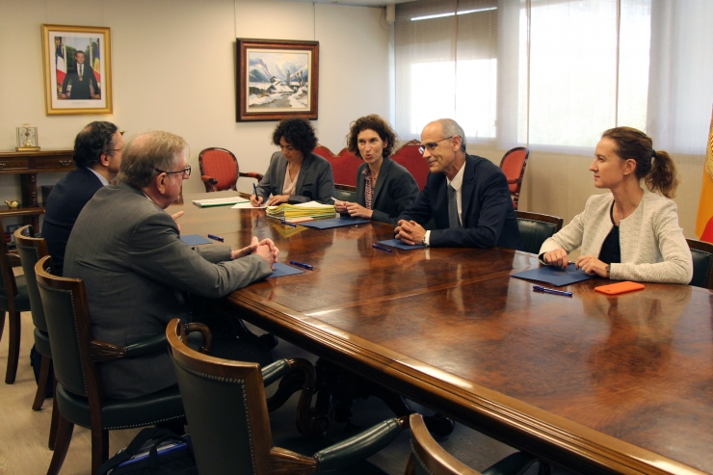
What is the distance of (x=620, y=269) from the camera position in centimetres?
241

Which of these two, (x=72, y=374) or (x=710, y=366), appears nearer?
(x=710, y=366)

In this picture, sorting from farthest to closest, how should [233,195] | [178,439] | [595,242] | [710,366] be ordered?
[233,195] > [595,242] > [178,439] > [710,366]

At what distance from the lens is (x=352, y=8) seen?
820cm

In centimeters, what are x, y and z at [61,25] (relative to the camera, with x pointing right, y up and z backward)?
(-276, 198, -633)

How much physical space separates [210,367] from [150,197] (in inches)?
46.6

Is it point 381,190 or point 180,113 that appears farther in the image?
point 180,113

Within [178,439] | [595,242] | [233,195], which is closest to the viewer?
[178,439]

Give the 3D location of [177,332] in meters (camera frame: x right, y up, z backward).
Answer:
(-0.46, -0.24, -1.74)

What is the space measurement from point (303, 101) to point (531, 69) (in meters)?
2.66

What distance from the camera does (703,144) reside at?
534 cm

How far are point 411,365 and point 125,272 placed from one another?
3.58 ft

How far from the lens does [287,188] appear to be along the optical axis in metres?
4.86

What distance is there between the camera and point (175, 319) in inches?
69.1

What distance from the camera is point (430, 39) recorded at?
7.91m

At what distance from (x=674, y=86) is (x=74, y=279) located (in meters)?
5.02

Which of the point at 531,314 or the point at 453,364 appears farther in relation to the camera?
the point at 531,314

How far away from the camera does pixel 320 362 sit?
9.05ft

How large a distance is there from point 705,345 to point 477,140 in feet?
19.2

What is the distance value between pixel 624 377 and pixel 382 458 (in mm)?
1420

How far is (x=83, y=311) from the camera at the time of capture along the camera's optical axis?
213 cm

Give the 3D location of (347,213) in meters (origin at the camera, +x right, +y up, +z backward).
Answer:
(-0.05, 0.14, -3.93)

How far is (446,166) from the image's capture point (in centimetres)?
338
